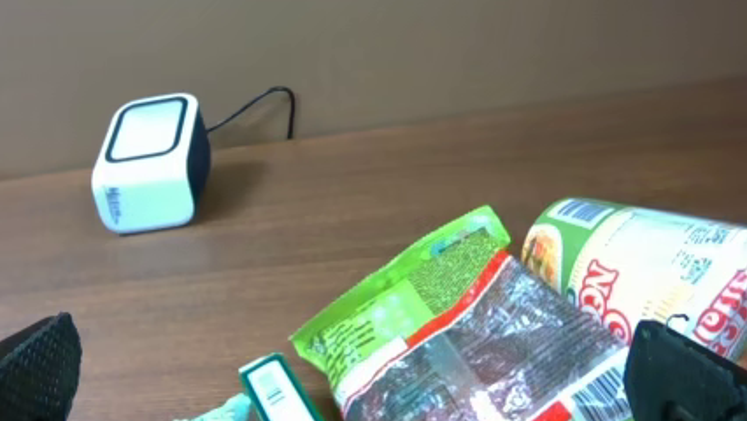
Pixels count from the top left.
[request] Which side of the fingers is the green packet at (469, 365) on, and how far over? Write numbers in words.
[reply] Right: five centimetres
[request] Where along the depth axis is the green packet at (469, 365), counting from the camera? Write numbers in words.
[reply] Twenty-six centimetres
